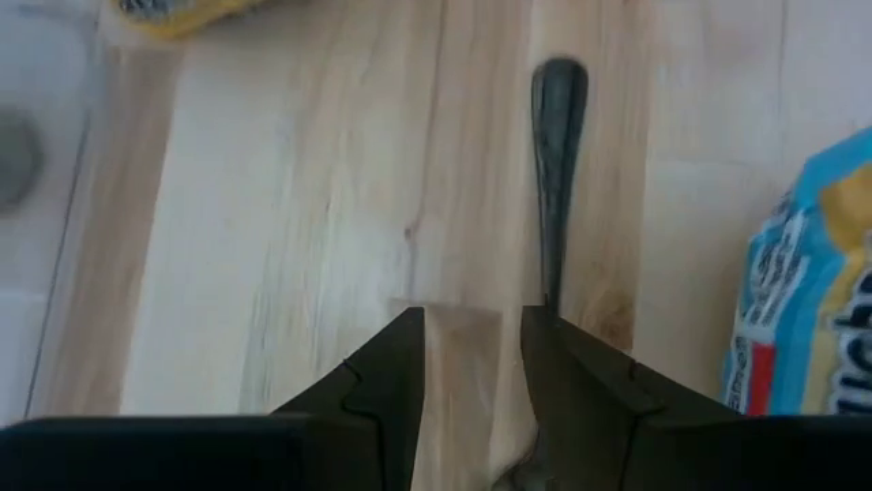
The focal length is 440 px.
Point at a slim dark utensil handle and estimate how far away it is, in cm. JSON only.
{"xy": [562, 74], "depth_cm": 15.8}
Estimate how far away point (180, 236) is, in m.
0.162
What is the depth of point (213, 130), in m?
0.166
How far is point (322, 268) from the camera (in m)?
0.157
